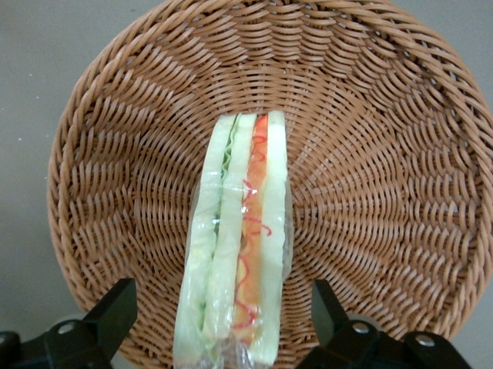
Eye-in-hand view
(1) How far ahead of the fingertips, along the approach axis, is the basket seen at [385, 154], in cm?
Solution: Something like 6.9 centimeters.
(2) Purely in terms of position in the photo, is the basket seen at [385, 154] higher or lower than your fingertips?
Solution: The basket seen at [385, 154] is higher in the photo.
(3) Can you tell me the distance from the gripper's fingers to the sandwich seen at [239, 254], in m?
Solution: 0.026 meters, roughly.
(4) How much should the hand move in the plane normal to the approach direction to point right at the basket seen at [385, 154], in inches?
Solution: It's 4.5 inches right and 2.7 inches up.
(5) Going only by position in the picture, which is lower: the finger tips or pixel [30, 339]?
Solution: In the picture, pixel [30, 339] appears lower than the finger tips.
